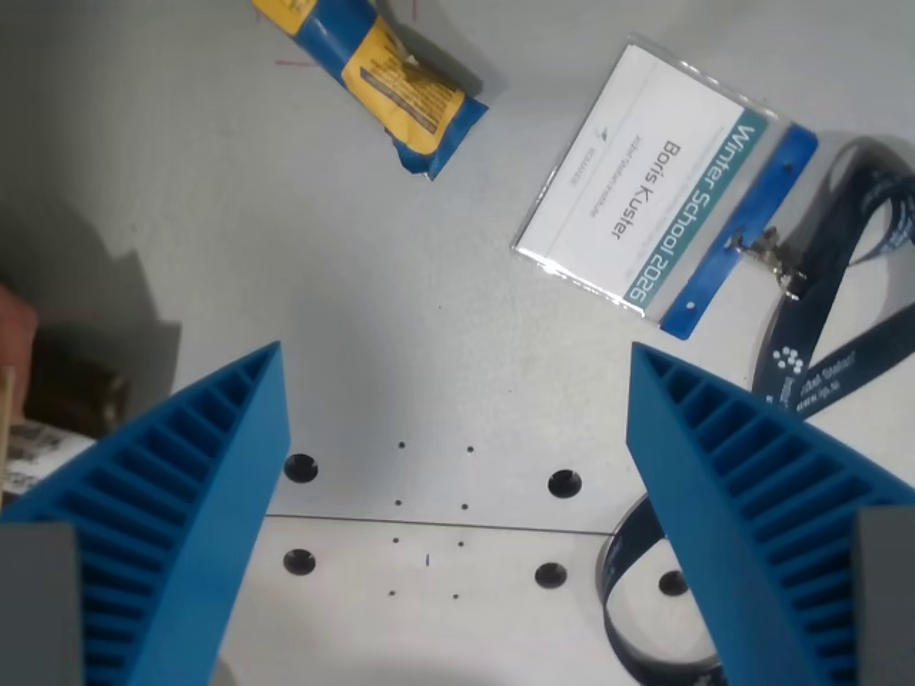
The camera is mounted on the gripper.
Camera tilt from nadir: 24 degrees
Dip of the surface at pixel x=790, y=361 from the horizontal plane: 17 degrees
